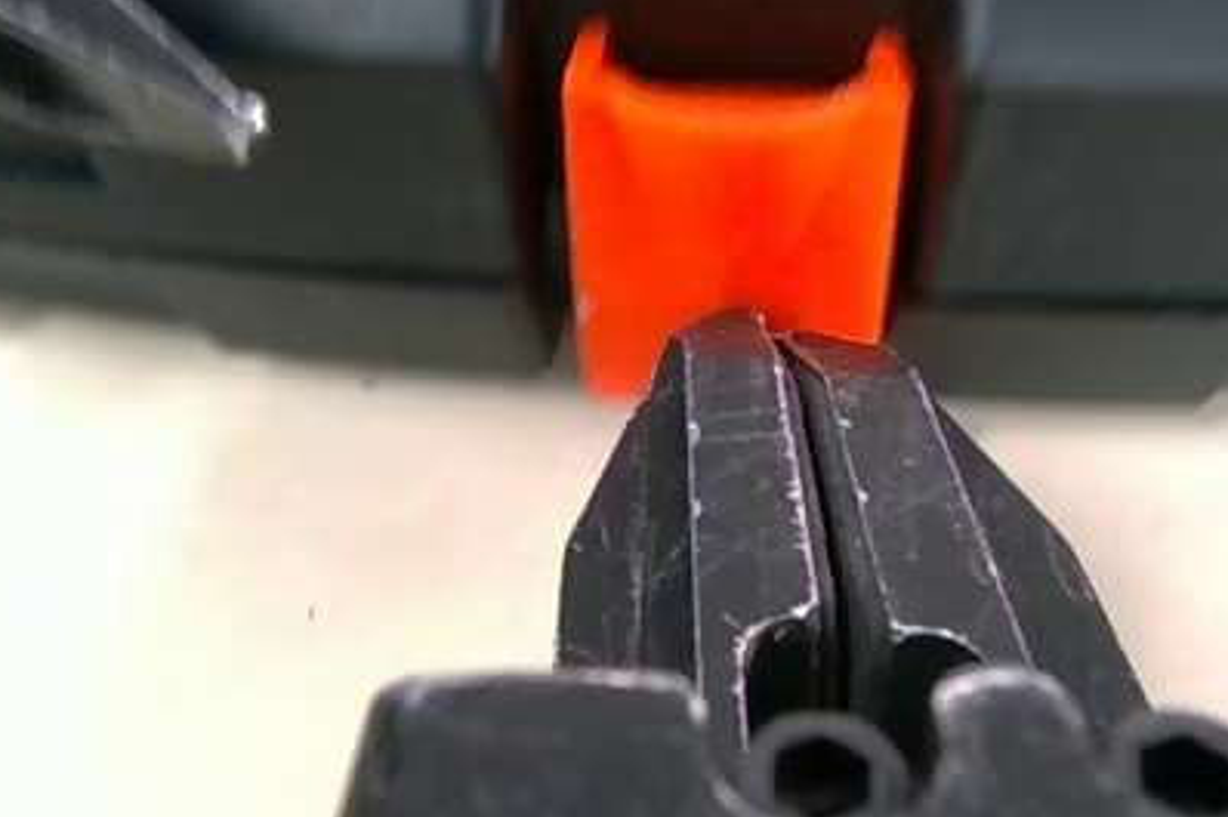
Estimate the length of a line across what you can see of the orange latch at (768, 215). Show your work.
True span ≈ 2.7 cm
Endpoints: (570, 208), (897, 221)
Span in the image = √((897 - 570)² + (221 - 208)²) = 327 px
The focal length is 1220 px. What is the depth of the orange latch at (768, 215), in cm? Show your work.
Distance = focal length × true span / span in the image = 1220 × 2.7 / 327 = 10.1 cm
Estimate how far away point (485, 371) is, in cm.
13.4
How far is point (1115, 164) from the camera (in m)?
0.10
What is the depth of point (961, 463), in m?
0.07
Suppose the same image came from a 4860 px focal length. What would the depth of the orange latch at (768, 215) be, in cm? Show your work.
Distance = focal length × true span / span in the image = 4860 × 2.7 / 327 = 40.1 cm
